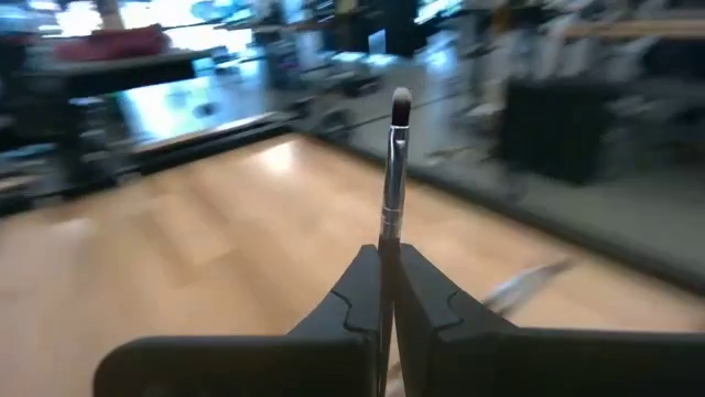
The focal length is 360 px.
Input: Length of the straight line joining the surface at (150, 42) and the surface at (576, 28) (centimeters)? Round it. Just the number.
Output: 249
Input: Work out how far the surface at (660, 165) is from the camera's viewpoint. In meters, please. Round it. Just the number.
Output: 2.16
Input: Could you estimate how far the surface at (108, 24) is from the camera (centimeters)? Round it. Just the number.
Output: 105
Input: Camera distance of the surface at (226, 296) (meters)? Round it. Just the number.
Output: 0.33
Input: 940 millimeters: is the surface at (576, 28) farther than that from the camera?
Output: yes
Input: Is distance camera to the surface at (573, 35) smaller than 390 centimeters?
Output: yes
